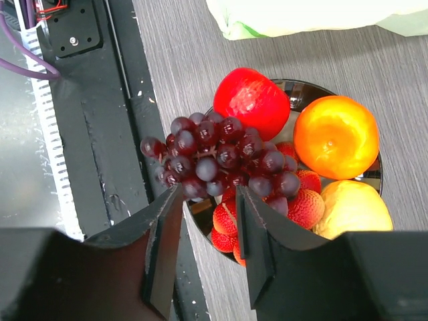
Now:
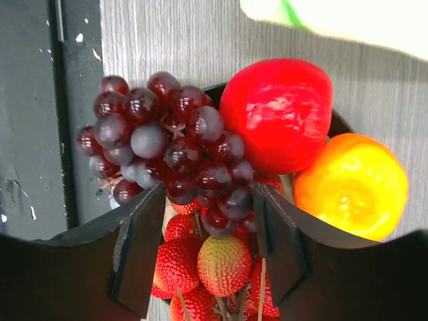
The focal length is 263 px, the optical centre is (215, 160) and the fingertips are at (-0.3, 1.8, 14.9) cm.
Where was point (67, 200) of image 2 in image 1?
[149, 200]
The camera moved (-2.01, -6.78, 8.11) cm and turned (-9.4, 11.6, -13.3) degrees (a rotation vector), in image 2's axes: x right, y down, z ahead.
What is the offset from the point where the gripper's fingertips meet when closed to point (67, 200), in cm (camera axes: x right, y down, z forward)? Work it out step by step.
Same point in image 1: (149, 200)
Lens distortion: small
Corrected for the turn = (149, 200) rotated by (9.4, -11.6, 13.3) degrees = (86, 134)
Shift in y = 134 − 200 = -66 px
Pixels from centre = 134 − 160 = -26 px
Depth = (focal length × move down − pixels from centre × move ahead) ÷ shift = (263 × (-6.78) − (-26) × 8.11) ÷ (-66) = (-1783.14 − (-210.86)) ÷ (-66) = -1572.28 ÷ (-66) = 23.8 cm
Right of the camera = (x − centre x) × depth ÷ focal length = (67 − 215) × 23.8 ÷ 263 = -13.4 cm
Down from the camera = (y − centre y) × depth ÷ focal length = (200 − 160) × 23.8 ÷ 263 = 3.6 cm
Offset = (right, down, depth) − fingertips = (-13.4, 3.6, 23.8) − (-0.3, 1.8, 14.9) = (-13.1, 1.8, 8.9) cm
Between the fingers? no
